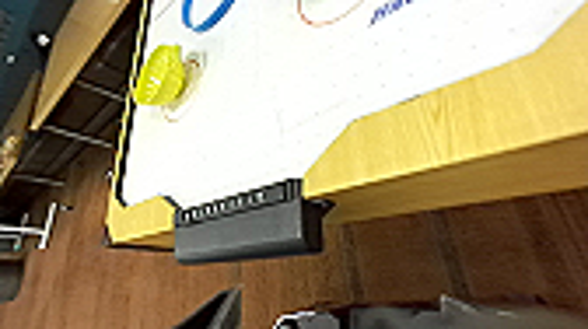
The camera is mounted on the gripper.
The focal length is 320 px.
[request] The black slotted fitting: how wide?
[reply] about 69 mm
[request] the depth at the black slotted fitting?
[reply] about 342 mm
